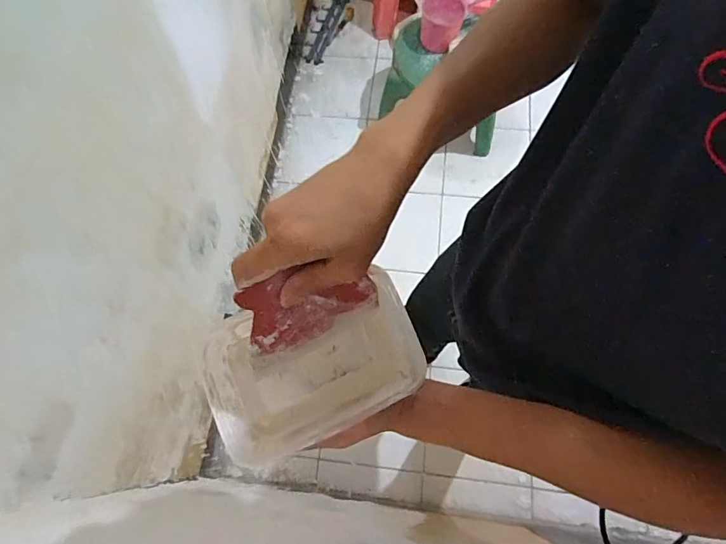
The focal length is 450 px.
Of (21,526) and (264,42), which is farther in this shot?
(264,42)

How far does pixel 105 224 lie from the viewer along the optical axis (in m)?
0.777

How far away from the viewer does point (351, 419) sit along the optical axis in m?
0.363

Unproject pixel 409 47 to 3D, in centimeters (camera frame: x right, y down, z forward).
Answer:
(15.4, -74.2, 149.9)

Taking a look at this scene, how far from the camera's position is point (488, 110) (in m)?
0.366

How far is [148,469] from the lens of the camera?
38.98 inches

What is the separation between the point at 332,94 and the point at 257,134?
0.475m

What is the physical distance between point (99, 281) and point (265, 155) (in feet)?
3.047

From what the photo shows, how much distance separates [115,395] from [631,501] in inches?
32.69

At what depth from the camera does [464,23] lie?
146.4cm

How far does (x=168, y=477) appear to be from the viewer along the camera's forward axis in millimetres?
1063

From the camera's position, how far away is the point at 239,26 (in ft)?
4.716

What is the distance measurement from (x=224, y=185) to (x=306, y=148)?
54.8 centimetres

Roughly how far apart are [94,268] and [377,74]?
4.688ft

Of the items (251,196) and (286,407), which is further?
(251,196)

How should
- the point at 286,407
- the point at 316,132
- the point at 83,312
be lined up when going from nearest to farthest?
the point at 286,407 < the point at 83,312 < the point at 316,132

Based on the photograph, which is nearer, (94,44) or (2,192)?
(2,192)

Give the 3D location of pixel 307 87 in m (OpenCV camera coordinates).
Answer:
(-0.225, -0.750, 1.837)

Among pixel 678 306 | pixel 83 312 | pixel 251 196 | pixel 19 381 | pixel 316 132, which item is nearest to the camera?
pixel 678 306

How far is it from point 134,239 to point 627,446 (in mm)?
849

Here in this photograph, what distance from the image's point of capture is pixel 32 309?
624mm

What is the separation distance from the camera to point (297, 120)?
179.0 centimetres

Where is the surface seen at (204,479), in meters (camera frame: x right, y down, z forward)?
(-0.417, 0.545, 1.193)
